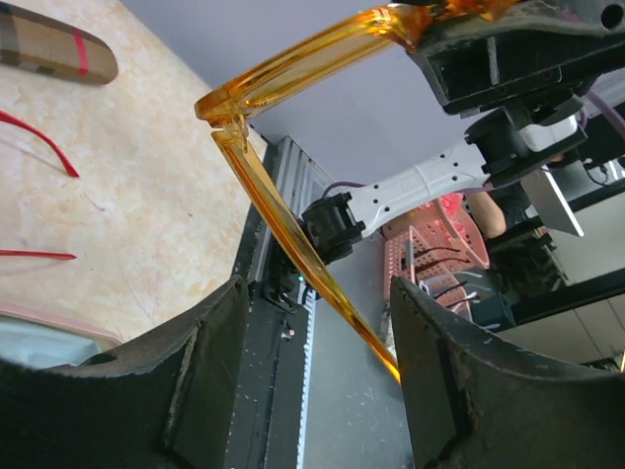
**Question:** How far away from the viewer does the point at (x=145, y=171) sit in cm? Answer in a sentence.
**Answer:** From the lens, the point at (x=145, y=171) is about 49.2 cm away.

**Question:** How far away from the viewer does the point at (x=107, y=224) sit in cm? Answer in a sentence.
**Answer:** From the lens, the point at (x=107, y=224) is about 41.8 cm away.

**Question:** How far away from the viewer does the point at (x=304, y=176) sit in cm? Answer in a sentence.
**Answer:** From the lens, the point at (x=304, y=176) is about 82.0 cm away.

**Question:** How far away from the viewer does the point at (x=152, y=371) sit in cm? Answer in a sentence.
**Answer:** From the lens, the point at (x=152, y=371) is about 6.6 cm away.

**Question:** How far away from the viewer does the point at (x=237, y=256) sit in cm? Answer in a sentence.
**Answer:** From the lens, the point at (x=237, y=256) is about 55.9 cm away.

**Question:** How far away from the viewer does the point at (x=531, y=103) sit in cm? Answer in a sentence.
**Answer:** From the lens, the point at (x=531, y=103) is about 26.0 cm away.

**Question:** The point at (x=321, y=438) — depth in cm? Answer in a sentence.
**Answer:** Measured from the camera, the point at (x=321, y=438) is 52.2 cm away.

